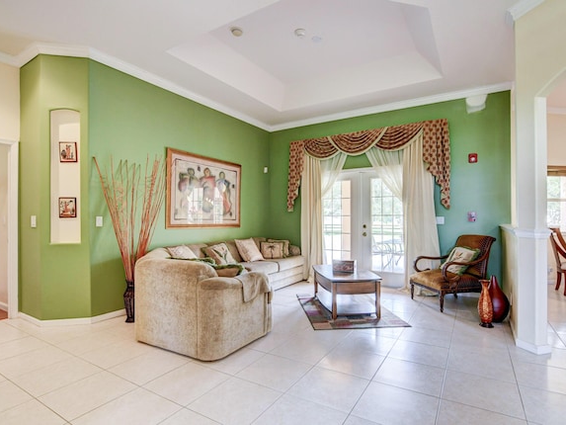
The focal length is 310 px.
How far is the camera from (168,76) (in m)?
4.37

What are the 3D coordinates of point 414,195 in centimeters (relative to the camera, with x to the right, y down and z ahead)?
(214, -28, 502)

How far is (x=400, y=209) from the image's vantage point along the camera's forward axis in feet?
17.3

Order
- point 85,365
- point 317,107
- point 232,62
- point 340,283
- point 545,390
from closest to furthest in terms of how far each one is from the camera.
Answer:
1. point 545,390
2. point 85,365
3. point 340,283
4. point 232,62
5. point 317,107

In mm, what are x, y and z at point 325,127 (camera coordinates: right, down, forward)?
(825, -1629, 5995)

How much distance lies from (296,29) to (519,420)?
166 inches

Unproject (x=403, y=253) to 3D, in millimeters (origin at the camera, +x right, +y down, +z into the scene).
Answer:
(2033, 688, 5207)

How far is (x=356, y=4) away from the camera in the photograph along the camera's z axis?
3.36 meters

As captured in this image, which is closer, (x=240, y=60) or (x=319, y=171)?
(x=240, y=60)

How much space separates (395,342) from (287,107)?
420 cm

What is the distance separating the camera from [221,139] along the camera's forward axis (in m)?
5.48

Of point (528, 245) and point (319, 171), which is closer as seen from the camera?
point (528, 245)

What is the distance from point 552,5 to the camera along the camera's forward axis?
259 cm

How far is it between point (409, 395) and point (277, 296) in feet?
9.65

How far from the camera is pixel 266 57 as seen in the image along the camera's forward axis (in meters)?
4.57

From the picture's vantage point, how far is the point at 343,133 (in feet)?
18.8

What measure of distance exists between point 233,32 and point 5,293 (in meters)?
4.50

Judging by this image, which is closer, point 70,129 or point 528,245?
point 528,245

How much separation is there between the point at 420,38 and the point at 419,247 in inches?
118

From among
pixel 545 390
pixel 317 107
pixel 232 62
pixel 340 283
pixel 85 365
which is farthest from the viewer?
pixel 317 107

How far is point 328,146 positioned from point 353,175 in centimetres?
71

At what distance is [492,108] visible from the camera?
180 inches

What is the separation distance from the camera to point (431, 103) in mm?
4988
